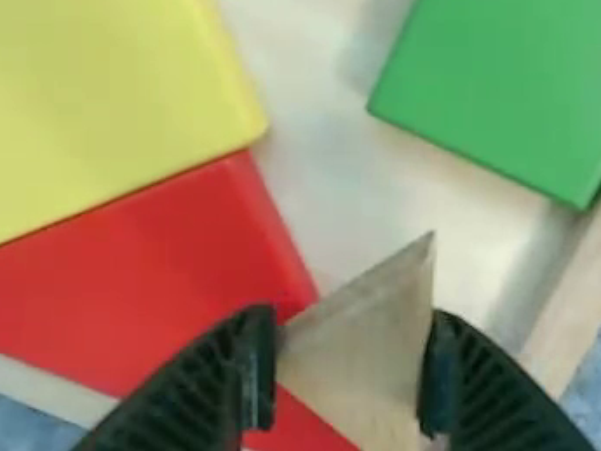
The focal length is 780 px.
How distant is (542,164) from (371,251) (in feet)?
0.107

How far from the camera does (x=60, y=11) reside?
0.114 m

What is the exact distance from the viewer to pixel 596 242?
114mm

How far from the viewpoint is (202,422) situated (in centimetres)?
9.8

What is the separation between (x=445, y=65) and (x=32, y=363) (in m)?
0.086

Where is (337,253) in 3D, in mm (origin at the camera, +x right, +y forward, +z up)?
(6, 129, -5)

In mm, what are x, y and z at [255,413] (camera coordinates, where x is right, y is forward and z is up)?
(-6, 107, -25)

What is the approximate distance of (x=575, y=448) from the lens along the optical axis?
0.090 metres

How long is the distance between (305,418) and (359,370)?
0.021 m

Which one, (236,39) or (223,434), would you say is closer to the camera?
(223,434)

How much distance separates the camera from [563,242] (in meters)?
0.121

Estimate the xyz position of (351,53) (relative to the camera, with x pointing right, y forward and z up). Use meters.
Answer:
(0.007, 0.116, 0.026)

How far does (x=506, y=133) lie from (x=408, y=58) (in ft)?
0.057

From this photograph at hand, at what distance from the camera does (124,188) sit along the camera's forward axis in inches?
4.85

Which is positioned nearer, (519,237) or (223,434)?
(223,434)

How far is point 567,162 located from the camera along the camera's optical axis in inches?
4.24

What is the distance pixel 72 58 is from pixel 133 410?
0.051 meters

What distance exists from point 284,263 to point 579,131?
0.162ft

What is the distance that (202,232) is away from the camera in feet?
0.408

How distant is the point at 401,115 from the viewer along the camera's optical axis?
0.110 meters

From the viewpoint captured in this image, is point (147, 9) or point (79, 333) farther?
point (79, 333)
